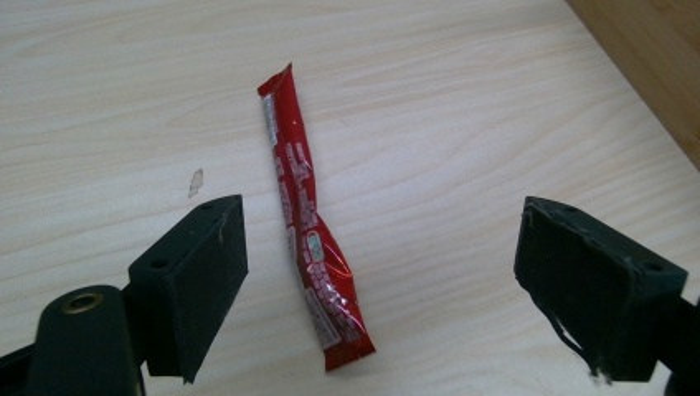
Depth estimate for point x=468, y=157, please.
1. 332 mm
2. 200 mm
2
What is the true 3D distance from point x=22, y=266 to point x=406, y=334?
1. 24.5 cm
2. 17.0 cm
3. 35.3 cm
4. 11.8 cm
2
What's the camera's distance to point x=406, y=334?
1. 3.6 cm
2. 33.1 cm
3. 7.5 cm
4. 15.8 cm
4
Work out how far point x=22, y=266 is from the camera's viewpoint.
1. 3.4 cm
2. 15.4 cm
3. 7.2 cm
2
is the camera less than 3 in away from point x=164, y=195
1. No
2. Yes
1
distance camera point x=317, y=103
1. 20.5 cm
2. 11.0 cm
1
